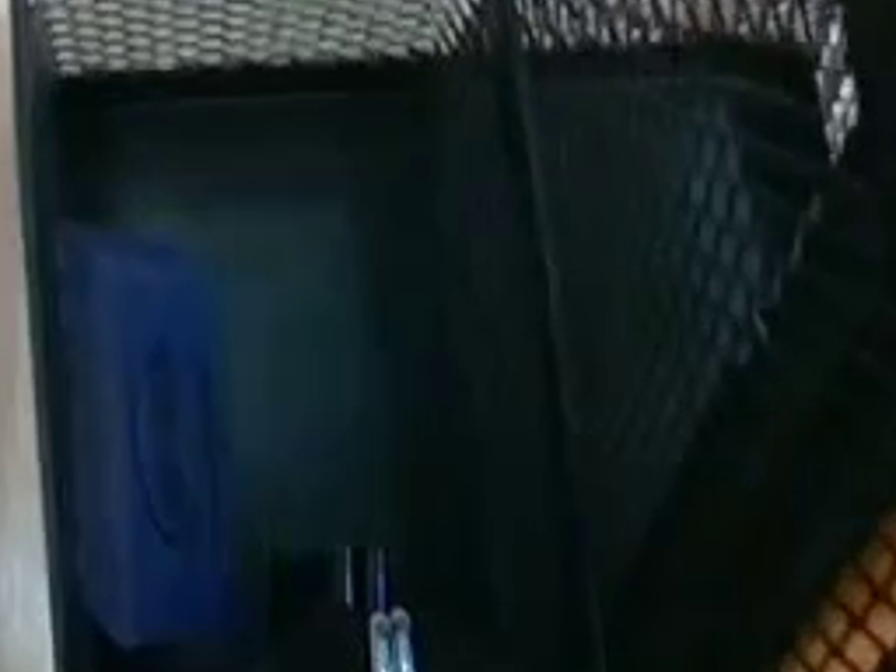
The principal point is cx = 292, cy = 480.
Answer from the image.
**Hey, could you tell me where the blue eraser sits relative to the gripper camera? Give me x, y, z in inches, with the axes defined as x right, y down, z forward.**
(-0.6, 0.1, 5.2)

